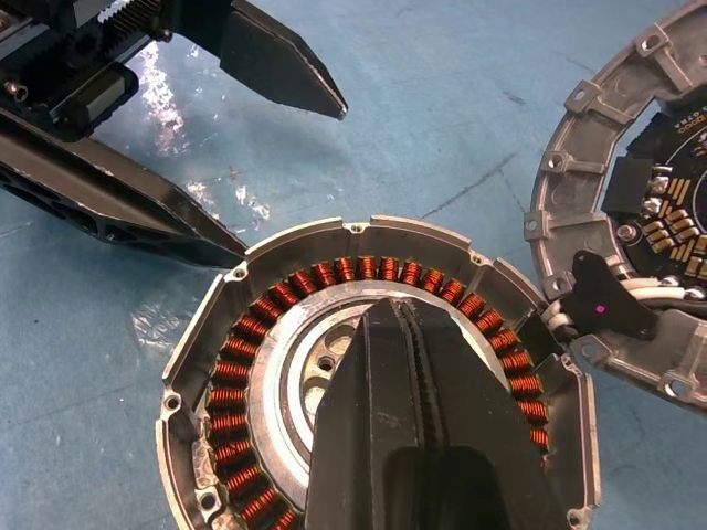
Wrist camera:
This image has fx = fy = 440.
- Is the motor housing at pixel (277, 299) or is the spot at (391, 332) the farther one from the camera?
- In terms of distance to the camera, between the motor housing at pixel (277, 299) and the spot at (391, 332) the larger belongs to the motor housing at pixel (277, 299).
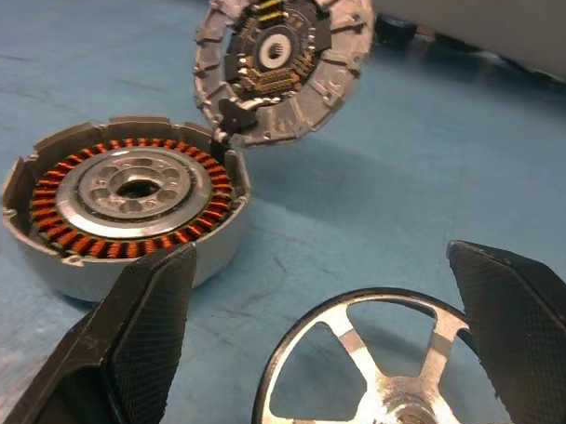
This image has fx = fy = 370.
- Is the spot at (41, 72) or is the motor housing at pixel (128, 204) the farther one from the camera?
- In terms of distance to the camera, between the spot at (41, 72) and the motor housing at pixel (128, 204) the larger belongs to the spot at (41, 72).
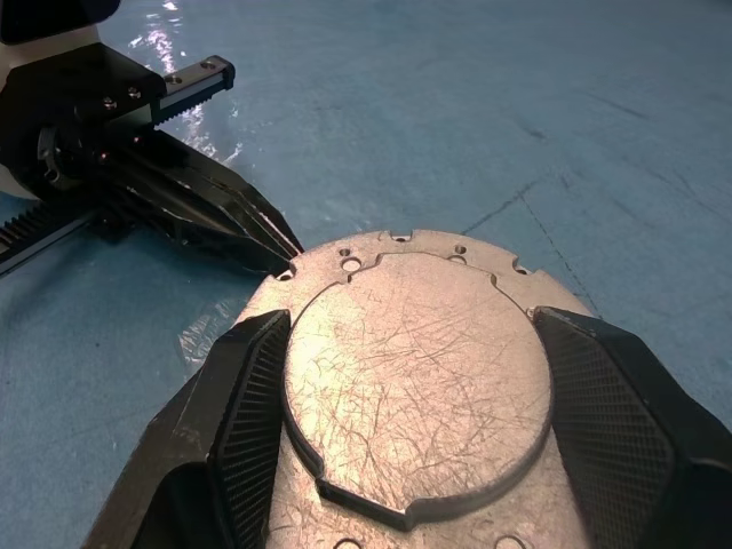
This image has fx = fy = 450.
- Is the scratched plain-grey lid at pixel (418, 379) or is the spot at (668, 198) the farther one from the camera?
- In terms of distance to the camera, between the scratched plain-grey lid at pixel (418, 379) and the spot at (668, 198) the larger belongs to the spot at (668, 198).
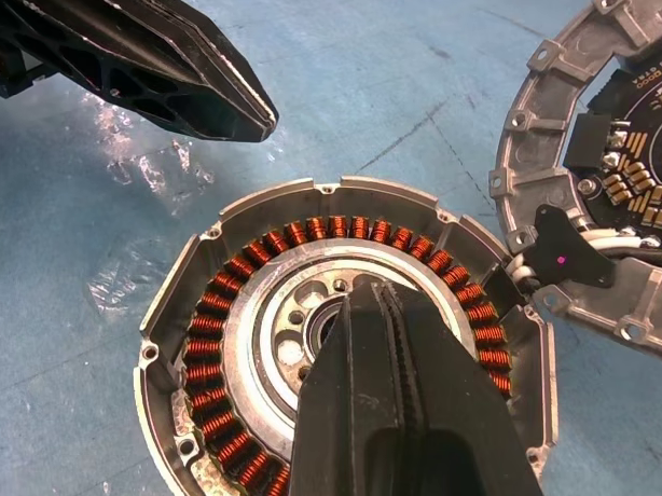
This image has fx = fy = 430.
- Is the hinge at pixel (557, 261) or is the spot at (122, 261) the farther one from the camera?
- In terms of distance to the camera, between the hinge at pixel (557, 261) and the spot at (122, 261) the larger belongs to the spot at (122, 261).
